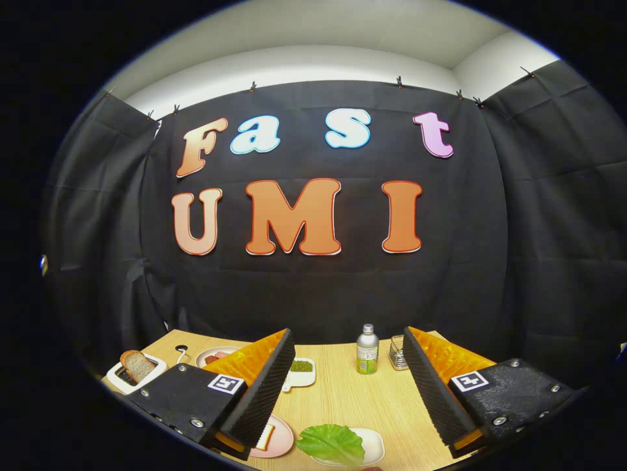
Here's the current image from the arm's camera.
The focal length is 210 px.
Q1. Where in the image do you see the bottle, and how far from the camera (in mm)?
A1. (368,350), 457 mm

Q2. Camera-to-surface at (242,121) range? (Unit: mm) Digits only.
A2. 817

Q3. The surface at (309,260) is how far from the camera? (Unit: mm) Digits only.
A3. 773

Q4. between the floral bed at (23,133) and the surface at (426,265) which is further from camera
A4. no floral bed in view

